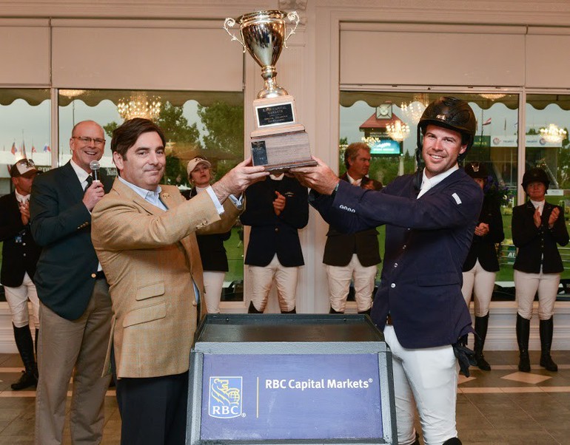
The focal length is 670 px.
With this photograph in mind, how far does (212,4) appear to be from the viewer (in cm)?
633

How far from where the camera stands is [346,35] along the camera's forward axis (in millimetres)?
6562

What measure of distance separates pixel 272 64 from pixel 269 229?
115 inches

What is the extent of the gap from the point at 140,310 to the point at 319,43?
456cm

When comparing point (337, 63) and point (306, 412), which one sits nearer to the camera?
point (306, 412)

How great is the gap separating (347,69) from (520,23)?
1.76m

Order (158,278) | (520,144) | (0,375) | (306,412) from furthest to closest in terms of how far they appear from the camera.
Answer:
1. (520,144)
2. (0,375)
3. (158,278)
4. (306,412)

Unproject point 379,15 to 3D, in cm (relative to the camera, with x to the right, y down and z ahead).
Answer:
(91, -200, 646)

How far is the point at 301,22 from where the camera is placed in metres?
6.27

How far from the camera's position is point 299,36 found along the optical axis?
6.30 meters

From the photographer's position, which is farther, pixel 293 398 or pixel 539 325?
pixel 539 325

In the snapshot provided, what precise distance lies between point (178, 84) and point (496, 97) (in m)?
3.18

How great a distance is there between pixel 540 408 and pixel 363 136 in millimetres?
3124

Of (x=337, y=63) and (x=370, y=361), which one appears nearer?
(x=370, y=361)

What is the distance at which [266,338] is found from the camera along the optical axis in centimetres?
202

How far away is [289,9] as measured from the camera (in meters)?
6.27

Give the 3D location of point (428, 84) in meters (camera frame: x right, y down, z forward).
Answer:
(1.43, -1.37, 6.66)

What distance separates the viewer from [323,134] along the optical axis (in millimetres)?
6418

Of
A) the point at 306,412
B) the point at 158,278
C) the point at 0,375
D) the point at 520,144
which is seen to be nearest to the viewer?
the point at 306,412

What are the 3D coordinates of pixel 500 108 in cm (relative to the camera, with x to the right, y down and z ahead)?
(218, -116, 678)

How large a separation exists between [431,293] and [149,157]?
3.94 feet

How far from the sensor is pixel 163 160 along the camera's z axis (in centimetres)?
256

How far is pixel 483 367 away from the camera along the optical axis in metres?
5.92
